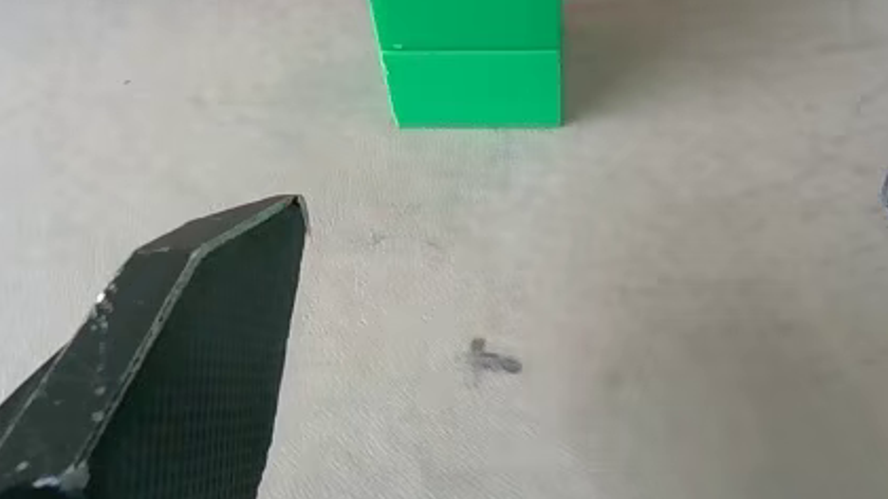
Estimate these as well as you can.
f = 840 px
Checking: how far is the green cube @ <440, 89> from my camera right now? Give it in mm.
The green cube @ <440, 89> sits about 149 millimeters away.
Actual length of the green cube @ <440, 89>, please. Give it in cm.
3.0 centimeters end to end.
